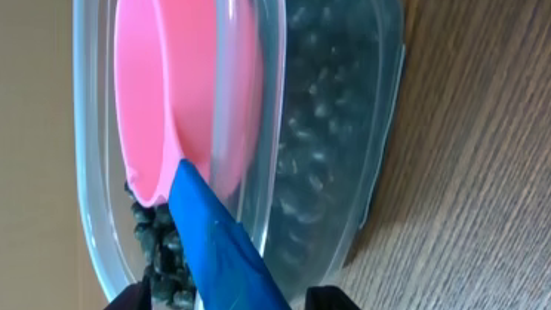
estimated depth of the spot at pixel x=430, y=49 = 14.6 cm
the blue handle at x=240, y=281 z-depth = 8.6 cm
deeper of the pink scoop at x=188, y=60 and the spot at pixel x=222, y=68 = the pink scoop at x=188, y=60
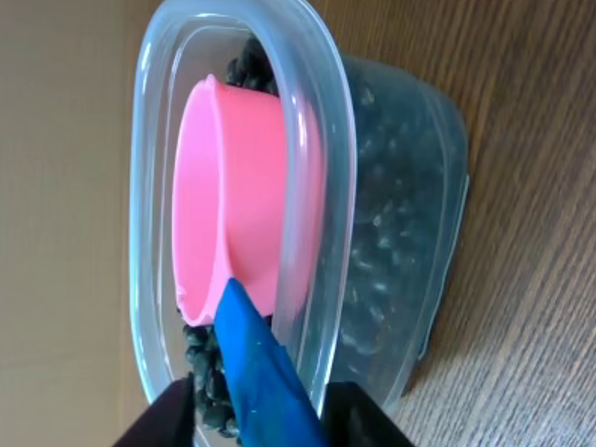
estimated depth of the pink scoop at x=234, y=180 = 11.9 cm
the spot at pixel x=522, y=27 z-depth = 13.7 cm
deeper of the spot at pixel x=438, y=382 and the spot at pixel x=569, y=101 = the spot at pixel x=438, y=382
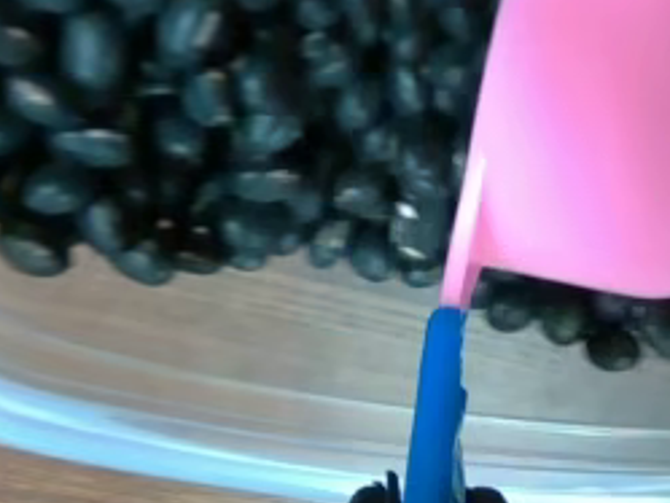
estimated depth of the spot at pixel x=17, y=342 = 18.2 cm
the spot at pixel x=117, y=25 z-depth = 10.3 cm
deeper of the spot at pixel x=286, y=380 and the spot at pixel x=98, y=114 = the spot at pixel x=286, y=380
